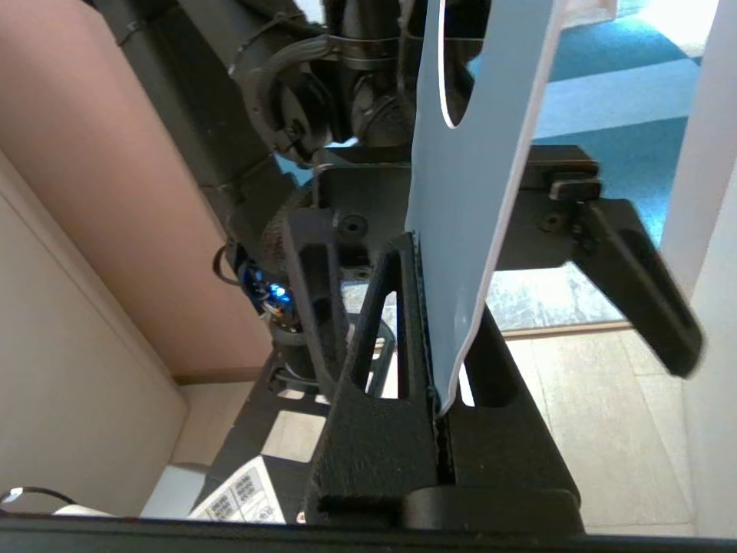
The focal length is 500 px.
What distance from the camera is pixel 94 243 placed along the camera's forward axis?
1.027 meters

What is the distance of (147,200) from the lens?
95.9 centimetres

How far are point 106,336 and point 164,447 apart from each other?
0.318 meters

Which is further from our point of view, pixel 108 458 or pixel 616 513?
pixel 108 458

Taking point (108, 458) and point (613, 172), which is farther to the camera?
point (613, 172)

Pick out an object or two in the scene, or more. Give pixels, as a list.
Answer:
- card [468, 191]

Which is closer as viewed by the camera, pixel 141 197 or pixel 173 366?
pixel 141 197

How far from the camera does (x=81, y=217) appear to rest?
98.9cm

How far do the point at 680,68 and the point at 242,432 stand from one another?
2169mm

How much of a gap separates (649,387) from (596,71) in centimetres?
158.3

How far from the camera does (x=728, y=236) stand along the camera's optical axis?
2.569ft

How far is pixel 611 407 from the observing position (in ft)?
3.322

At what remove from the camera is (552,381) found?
42.92 inches

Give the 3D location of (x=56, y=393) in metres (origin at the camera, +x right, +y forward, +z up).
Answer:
(-0.612, 0.966, -0.230)

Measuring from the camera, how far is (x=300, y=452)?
0.507m

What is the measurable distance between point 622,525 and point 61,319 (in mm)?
1130

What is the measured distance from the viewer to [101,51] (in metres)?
0.783

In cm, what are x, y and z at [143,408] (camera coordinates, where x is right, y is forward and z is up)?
(-52.8, 115.8, -31.1)
